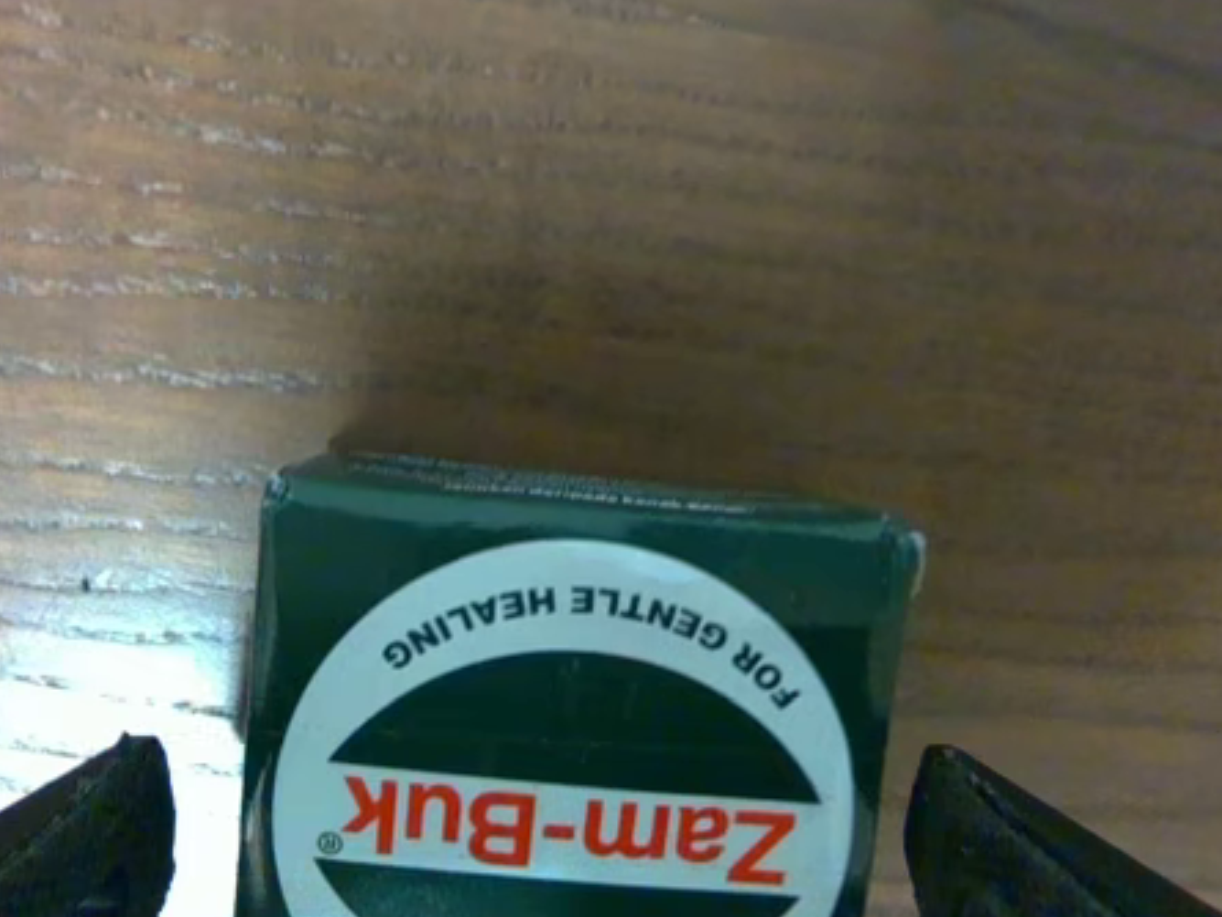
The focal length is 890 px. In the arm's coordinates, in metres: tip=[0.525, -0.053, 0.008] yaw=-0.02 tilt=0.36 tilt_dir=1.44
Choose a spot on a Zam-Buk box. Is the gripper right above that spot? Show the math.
Zam-Buk box: at (575, 739)
Going straight down, the gripper lands at: (536, 814)
Offset right in the image: about 0.003 m
Offset up in the image: about 0.012 m
Image right, in the arm's axes = (cos(yaw), sin(yaw)) = (cos(-0.02), sin(-0.02)) = (1.000, -0.020)
Image up, in the arm's axes = (-sin(yaw), cos(yaw)) = (0.020, 1.000)
Move = offset right * image right + offset up * image up = 0.003 * (1.000, -0.020) + 0.012 * (0.020, 1.000) = (0.003, 0.012) m
Goal = tip + move = (0.525, -0.053) + (0.003, 0.012) = (0.528, -0.041) m
Distance to move = sqrt(0.003^2 + 0.012^2) = 0.012 m
Lined up (within 0.02 m)? 0.012 < 0.02, so yes
